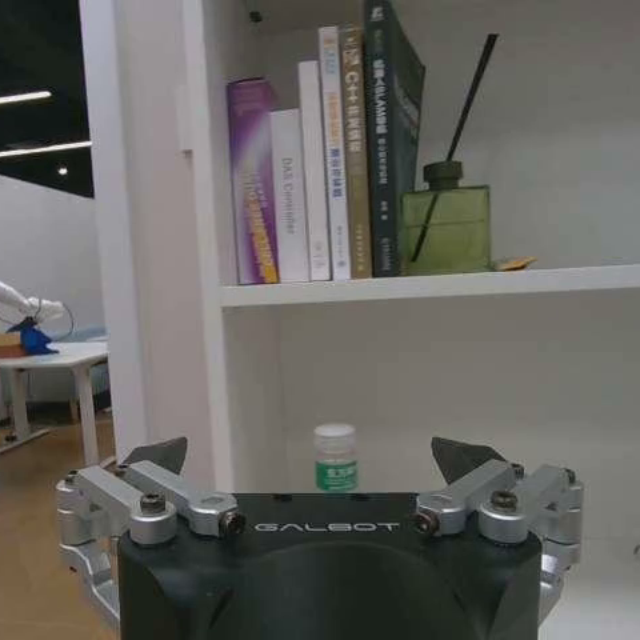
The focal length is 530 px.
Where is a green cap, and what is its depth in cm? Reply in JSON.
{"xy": [443, 175], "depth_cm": 54.5}
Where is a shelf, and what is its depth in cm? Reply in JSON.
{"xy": [548, 280], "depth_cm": 42.7}
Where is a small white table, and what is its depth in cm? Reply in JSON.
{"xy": [55, 358], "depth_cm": 308.5}
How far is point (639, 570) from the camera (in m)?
0.588
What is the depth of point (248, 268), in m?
0.537
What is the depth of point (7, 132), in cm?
643.3
